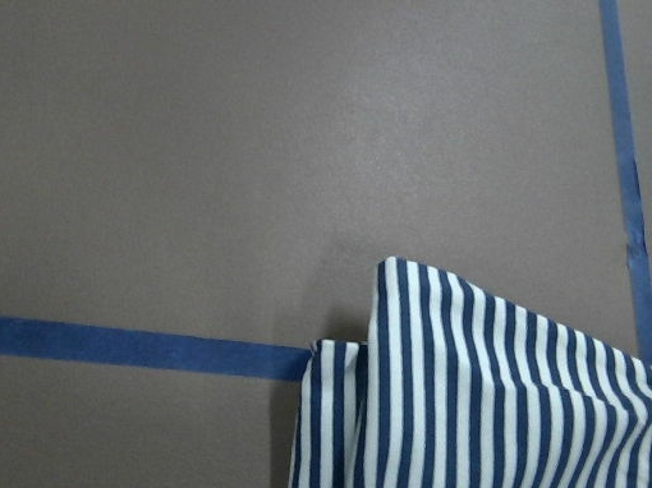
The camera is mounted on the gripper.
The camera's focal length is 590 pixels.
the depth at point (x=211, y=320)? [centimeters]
17.3 centimeters
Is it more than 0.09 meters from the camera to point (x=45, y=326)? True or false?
True
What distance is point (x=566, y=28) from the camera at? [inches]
9.8 inches
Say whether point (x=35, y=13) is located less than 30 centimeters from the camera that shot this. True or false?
True
